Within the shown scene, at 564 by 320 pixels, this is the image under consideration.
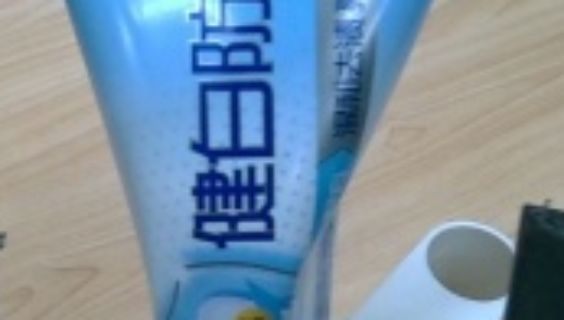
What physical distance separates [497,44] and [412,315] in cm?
25.3

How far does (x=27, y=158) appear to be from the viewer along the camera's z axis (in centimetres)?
29.6

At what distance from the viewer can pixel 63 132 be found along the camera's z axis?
0.309 metres

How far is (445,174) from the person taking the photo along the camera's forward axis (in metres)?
0.309

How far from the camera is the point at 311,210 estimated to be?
0.296ft

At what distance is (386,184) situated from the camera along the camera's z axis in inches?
11.92

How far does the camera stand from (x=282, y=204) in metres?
0.089

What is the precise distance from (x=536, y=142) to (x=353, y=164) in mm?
252

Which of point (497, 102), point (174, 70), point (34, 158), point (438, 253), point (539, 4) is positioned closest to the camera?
point (174, 70)

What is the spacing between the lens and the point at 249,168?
8.8 centimetres

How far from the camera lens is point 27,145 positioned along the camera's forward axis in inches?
11.85

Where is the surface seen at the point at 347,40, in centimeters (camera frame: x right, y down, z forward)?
(0.8, -1.4, 8.9)

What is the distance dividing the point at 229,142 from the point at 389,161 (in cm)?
23.0

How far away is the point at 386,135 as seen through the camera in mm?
322

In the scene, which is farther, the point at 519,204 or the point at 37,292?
the point at 519,204

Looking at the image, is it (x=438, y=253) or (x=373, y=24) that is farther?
(x=438, y=253)

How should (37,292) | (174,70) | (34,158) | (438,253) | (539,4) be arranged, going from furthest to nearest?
(539,4) > (34,158) > (37,292) > (438,253) > (174,70)

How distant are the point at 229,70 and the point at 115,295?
0.612ft

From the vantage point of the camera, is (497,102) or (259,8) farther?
(497,102)

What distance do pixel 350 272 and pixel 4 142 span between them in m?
0.159

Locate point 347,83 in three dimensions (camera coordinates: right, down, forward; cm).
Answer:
(0.8, -0.9, 8.9)

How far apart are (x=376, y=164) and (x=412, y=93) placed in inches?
1.97

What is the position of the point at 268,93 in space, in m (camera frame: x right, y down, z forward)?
(-0.002, -0.008, 0.088)
